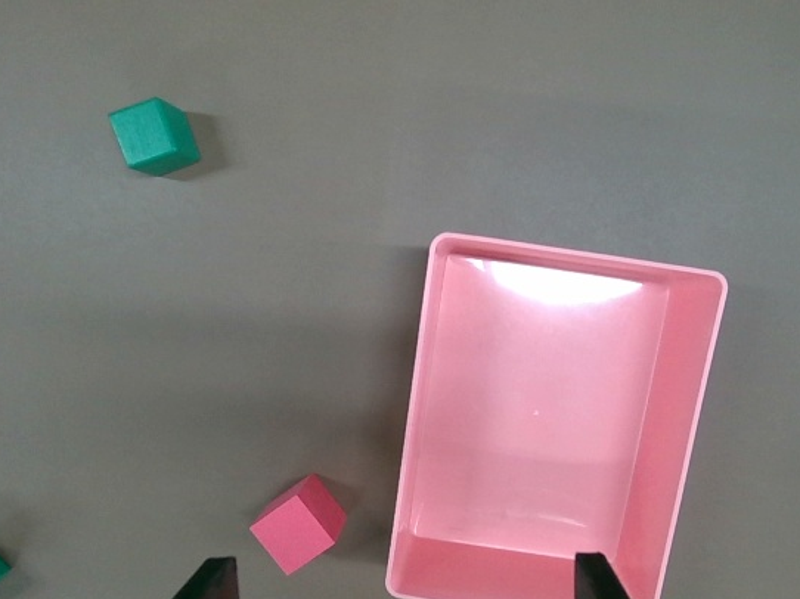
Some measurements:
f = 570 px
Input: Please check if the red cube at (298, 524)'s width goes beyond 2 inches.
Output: Yes.
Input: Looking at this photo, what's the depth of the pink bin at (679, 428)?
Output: Roughly 19.4 inches from the viewpoint.
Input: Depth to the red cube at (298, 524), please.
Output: It's 21.2 inches away.
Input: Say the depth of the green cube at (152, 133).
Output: 19.6 inches, roughly.
